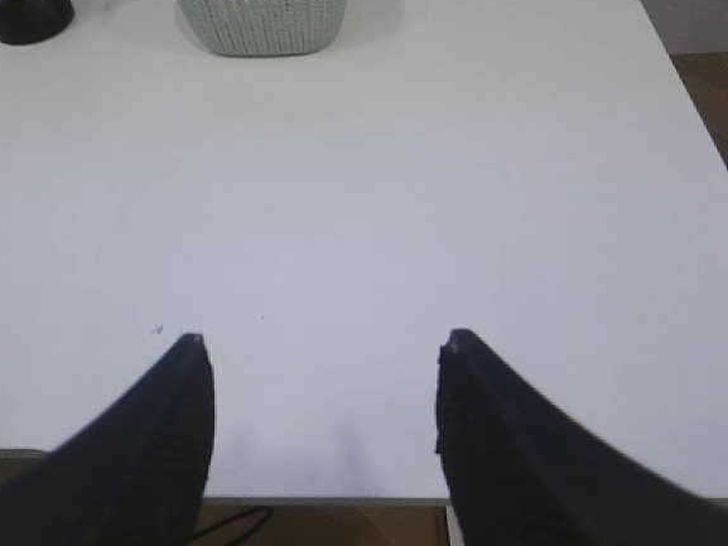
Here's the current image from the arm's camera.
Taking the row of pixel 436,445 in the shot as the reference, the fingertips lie above it.
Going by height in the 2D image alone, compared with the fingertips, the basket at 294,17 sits higher.
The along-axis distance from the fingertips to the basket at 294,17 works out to 437 millimeters.
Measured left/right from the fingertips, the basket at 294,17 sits 14 millimeters left.
